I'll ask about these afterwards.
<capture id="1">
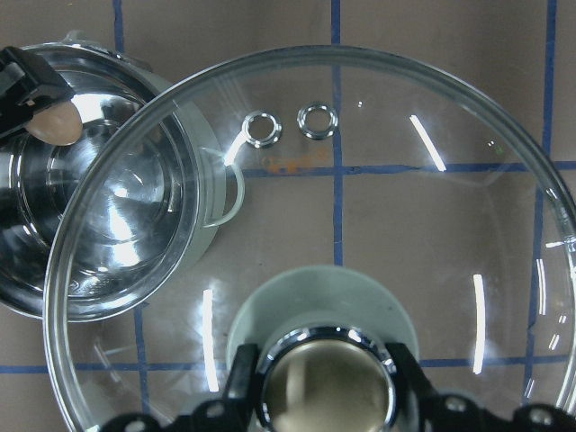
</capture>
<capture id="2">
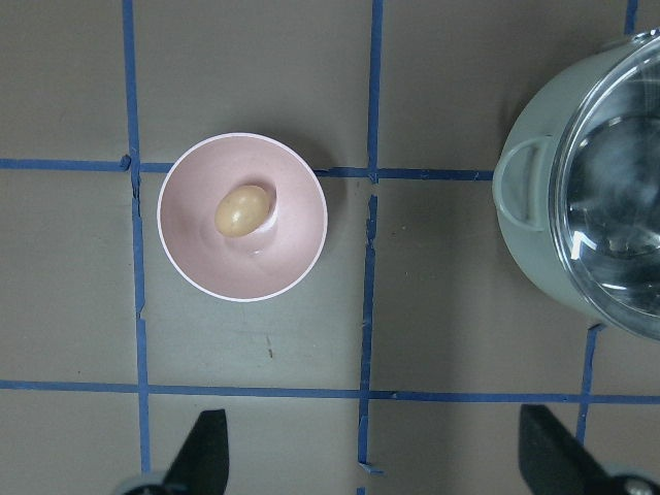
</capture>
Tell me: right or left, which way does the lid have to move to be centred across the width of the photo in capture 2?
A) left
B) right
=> A
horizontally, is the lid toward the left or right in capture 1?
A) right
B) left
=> A
